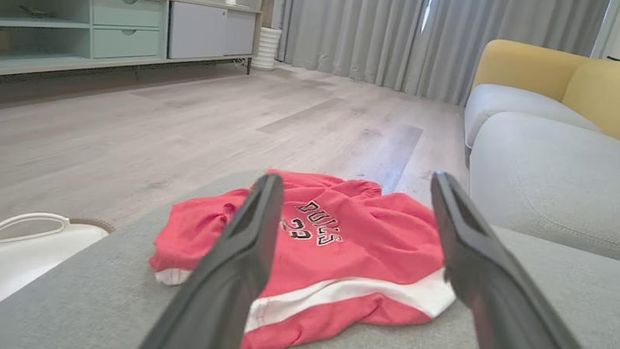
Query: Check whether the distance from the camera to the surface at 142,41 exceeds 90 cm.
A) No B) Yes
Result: B
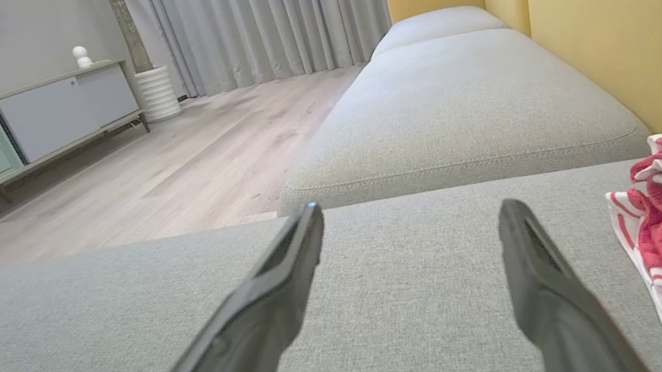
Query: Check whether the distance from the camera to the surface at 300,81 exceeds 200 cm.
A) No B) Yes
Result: B
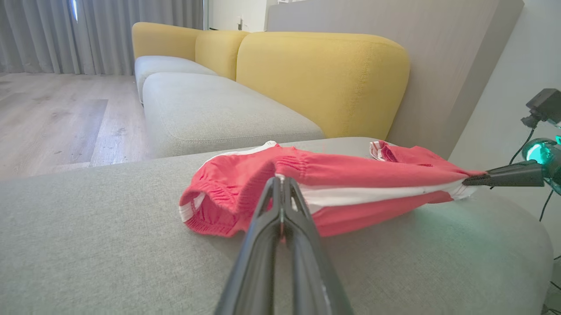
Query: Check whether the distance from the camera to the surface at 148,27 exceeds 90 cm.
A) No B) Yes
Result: B
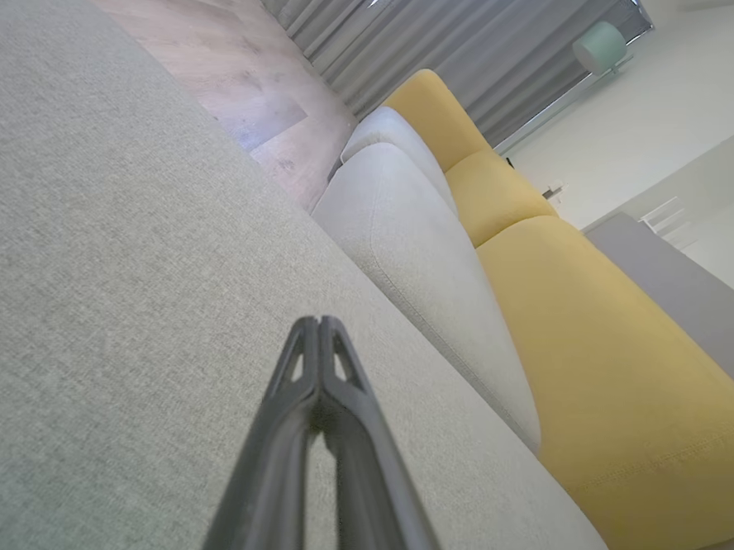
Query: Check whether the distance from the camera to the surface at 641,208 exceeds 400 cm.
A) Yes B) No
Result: B
